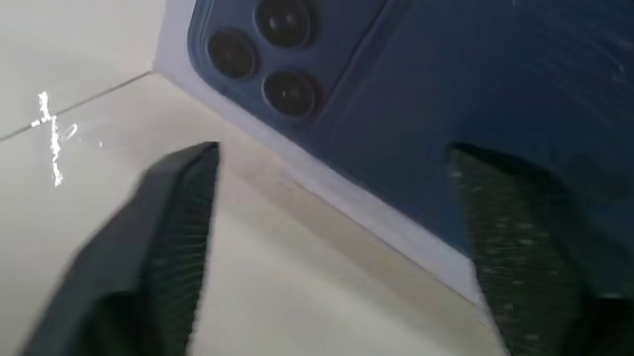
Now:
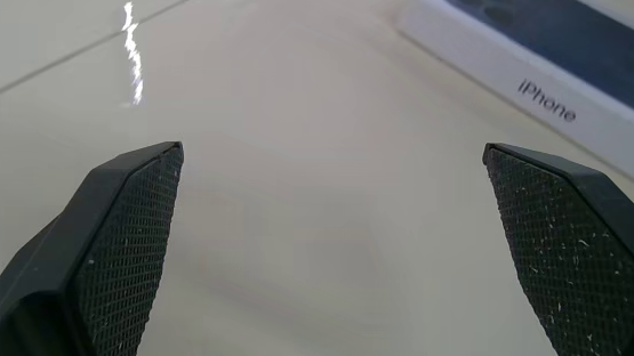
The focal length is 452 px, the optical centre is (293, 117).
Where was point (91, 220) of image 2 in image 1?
on the gripper
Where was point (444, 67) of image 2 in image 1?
[328, 210]
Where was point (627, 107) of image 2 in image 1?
hidden
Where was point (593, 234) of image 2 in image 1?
on the gripper
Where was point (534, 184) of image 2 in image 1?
on the gripper
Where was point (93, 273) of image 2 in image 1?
on the gripper
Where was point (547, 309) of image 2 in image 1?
on the gripper
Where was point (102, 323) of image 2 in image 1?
on the gripper
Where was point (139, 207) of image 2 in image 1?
on the gripper
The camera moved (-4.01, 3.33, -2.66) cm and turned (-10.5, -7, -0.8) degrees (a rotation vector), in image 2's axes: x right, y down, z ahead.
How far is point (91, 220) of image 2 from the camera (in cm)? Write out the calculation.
In image 1: it moves with the camera, so can't triangulate
Estimated depth: about 6.5 cm
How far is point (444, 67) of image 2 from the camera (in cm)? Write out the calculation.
In image 1: (328, 210)
Lens distortion: small
Corrected for the turn = (328, 210) rotated by (10.5, 7, 0.8) degrees = (382, 127)
Disparity in x = 382 - 444 = -62 px
Pixels from centre = 382 - 293 = 89 px
Depth = (focal length * move right - pixels from centre * move ahead) / disparity = (452 * (-4.01) - 89 * (-2.66)) / (-62) = (-1812.52 - (-236.74)) / (-62) = -1575.78 / (-62) = 25.4 cm
